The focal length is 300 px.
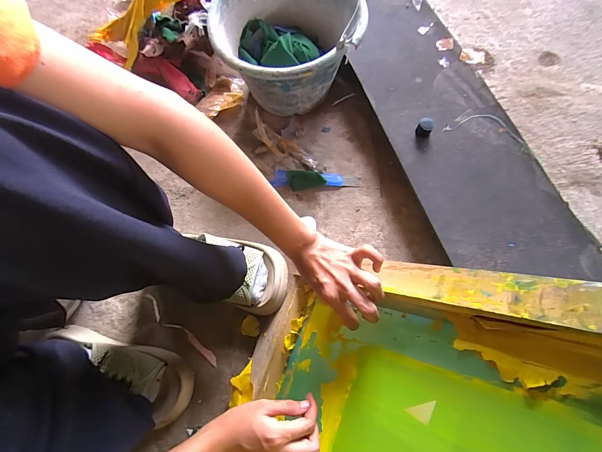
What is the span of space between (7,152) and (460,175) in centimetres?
53.0

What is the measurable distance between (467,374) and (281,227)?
23.4 centimetres

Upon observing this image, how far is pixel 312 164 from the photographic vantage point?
0.558m

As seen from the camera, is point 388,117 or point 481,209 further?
point 388,117

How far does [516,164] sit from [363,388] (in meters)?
0.423

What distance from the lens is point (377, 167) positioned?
0.553 meters

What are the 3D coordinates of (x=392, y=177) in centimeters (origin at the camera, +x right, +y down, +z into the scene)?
(16.8, -8.9, 54.7)

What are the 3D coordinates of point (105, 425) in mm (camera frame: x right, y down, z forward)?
(-200, 204, 305)

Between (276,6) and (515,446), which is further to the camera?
(276,6)

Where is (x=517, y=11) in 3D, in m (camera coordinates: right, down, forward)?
(0.486, -0.482, 0.670)

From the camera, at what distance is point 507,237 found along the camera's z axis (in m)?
0.451

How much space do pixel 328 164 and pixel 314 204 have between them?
0.085 m

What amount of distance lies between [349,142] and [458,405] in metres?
0.448

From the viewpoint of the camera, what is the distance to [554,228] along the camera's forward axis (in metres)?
0.450

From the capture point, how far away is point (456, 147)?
50.2cm

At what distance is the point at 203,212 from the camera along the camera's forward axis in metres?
0.543

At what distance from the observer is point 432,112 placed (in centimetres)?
52.2

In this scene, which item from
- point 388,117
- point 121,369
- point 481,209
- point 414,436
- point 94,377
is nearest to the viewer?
point 414,436

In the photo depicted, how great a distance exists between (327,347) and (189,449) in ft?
0.627

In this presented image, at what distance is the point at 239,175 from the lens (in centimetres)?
29.8

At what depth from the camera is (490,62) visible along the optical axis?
2.069 feet

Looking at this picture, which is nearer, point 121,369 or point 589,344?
point 589,344

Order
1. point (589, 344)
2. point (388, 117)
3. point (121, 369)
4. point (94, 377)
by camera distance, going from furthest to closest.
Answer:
point (388, 117) > point (121, 369) > point (94, 377) > point (589, 344)
